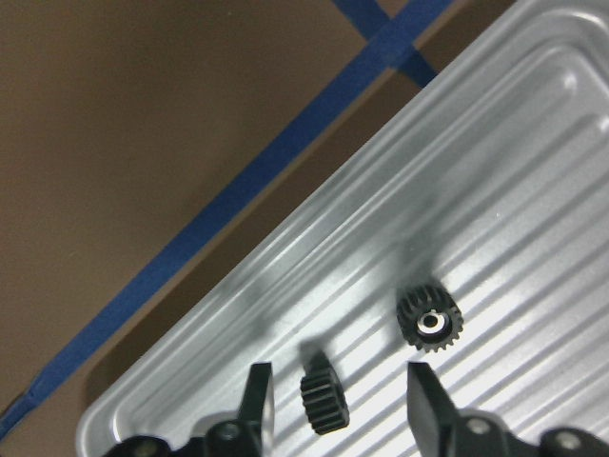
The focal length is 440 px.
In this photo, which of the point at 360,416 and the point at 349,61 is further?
the point at 360,416

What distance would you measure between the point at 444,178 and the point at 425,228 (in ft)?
0.06

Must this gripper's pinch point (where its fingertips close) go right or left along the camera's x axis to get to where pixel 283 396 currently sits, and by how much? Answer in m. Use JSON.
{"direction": "left", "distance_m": 0.021}

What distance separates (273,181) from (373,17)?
63 mm

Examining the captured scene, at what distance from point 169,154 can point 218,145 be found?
1.8cm

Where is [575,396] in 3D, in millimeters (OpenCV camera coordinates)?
(103, 65, 169)

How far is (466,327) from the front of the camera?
0.17m

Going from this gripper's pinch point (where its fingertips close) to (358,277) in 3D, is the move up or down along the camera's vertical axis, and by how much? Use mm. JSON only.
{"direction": "up", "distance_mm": 40}

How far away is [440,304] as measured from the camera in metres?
0.15

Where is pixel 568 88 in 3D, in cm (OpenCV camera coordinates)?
(8.4, -4.5, 14.2)

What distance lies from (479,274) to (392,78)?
75mm

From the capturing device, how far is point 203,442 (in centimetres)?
11.0

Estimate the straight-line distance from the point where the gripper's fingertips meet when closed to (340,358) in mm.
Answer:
13

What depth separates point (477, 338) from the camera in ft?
0.54

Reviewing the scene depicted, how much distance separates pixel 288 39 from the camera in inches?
5.70

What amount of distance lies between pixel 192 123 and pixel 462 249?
10.5cm

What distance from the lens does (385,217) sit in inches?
6.14

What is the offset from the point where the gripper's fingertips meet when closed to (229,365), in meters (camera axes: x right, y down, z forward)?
(-0.042, -0.004, 0.014)

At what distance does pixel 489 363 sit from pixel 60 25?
19.4cm

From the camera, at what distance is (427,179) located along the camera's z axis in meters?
0.15

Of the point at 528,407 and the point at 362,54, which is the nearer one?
the point at 362,54

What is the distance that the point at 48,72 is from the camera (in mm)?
152

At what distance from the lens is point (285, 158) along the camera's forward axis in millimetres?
155

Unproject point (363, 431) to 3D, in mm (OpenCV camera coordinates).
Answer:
(23, 82, 179)

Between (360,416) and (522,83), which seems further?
(360,416)
